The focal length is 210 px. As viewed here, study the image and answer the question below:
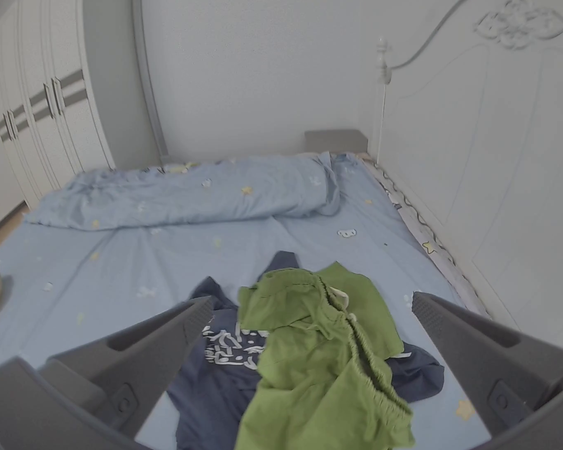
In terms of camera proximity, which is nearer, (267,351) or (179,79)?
(267,351)

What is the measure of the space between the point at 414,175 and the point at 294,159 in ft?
1.492

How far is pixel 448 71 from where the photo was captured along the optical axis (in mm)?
342

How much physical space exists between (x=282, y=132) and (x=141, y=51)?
1.235m

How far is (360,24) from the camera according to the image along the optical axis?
0.934 metres

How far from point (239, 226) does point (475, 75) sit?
28.74 inches

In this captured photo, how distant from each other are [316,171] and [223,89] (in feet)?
3.582

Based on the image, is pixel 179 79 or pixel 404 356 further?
pixel 179 79

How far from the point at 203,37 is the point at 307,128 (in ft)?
3.247

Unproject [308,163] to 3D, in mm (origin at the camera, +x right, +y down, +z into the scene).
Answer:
(100, -232, 772)

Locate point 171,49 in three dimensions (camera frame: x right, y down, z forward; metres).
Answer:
(-0.814, -1.180, 1.107)

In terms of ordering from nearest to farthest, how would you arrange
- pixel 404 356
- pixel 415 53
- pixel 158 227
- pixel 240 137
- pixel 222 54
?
pixel 404 356
pixel 415 53
pixel 158 227
pixel 222 54
pixel 240 137

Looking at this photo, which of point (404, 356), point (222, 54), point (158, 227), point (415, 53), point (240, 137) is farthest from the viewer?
point (240, 137)

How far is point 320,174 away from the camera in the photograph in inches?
27.63

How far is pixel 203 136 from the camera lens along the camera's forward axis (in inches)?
59.74

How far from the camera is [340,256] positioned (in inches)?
20.70

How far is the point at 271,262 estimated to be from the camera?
0.524m

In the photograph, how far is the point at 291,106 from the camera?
4.447 feet

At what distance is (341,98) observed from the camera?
1300mm

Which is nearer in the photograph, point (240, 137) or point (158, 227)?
point (158, 227)

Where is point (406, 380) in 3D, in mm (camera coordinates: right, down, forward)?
(189, 257, 269)

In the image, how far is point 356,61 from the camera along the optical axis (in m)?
1.127

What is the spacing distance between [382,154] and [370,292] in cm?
71.1
